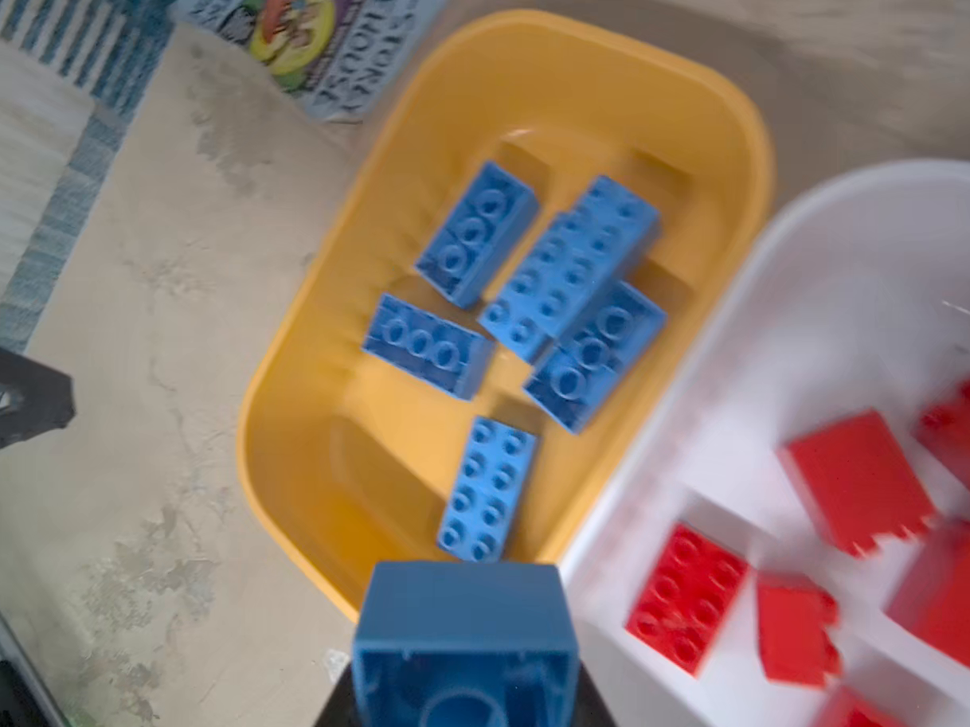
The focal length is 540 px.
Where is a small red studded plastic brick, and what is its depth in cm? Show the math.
Location: (690, 588)
Edges: (658, 652), (714, 543)
Apparent size = √((714 - 658)² + (652 - 543)²) = 123 px
Physical size ≈ 4.8 cm
Distance from the camera = focal length · physical size / apparent size = 540 · 4.8 / 123 = 21.1 cm
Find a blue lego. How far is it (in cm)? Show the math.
Location: (463, 639)
Edges: (361, 718), (571, 718)
Apparent size = 571 - 361 = 210 px
Physical size ≈ 2.9 cm
Distance from the camera = focal length · physical size / apparent size = 540 · 2.9 / 210 = 7.5 cm
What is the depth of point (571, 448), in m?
0.259
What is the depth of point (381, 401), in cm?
30.5
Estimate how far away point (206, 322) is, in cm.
37.1
